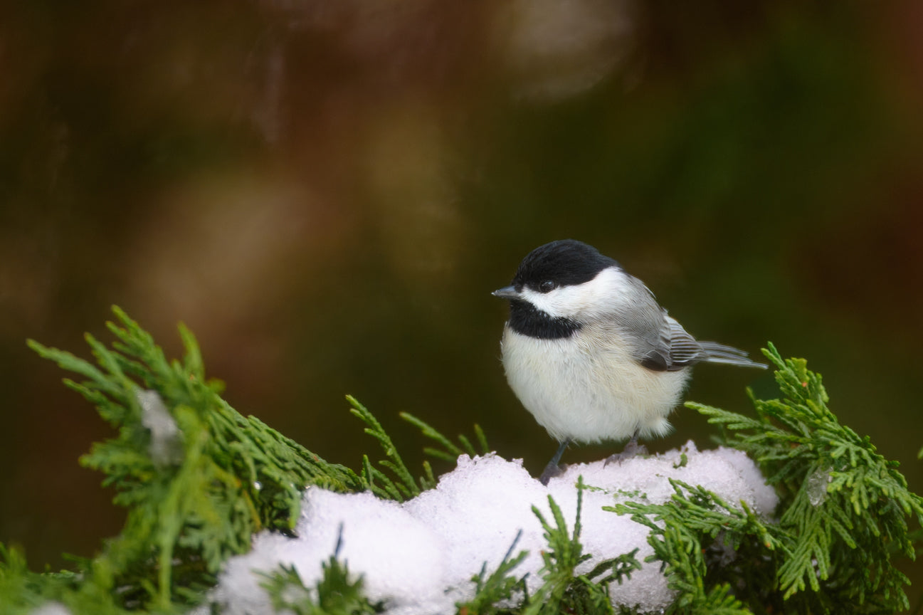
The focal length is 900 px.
viewer distance to the chickadee at [596, 350] = 30 cm.
the spot at [257, 38] → the chickadee at [596, 350] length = 16 cm.
measured depth of the spot at [472, 507] = 22 cm.
measured depth of the spot at [51, 325] = 32 cm.
the spot at [865, 398] depth value = 32 cm.
the spot at [257, 38] distance from viewpoint = 31 cm.
estimated 3D distance, the spot at [472, 507] to the spot at [865, 398] = 17 cm.
